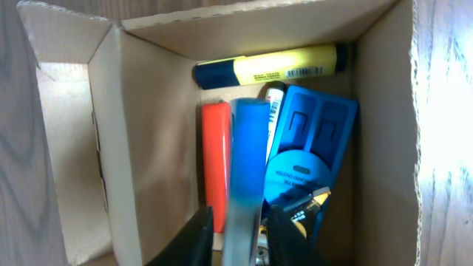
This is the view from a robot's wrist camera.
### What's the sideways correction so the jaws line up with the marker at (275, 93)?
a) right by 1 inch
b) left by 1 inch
a)

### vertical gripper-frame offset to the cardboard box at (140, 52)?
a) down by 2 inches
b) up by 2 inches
b)

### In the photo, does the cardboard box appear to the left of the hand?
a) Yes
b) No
a)

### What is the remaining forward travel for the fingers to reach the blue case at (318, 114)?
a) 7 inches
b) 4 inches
b)

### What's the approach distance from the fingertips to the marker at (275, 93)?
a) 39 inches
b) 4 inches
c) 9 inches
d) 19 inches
b)

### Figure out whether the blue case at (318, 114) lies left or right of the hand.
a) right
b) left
a)

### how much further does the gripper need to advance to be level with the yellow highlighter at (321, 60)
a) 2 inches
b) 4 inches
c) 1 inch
b)

